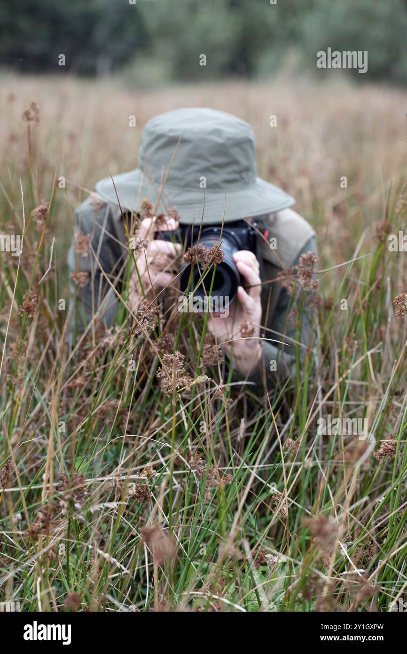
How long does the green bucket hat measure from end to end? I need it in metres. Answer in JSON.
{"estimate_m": 0.34}
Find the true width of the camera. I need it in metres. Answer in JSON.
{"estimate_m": 0.14}
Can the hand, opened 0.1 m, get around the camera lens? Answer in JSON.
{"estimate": true}
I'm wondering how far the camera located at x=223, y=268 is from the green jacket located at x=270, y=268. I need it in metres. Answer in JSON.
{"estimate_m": 0.35}
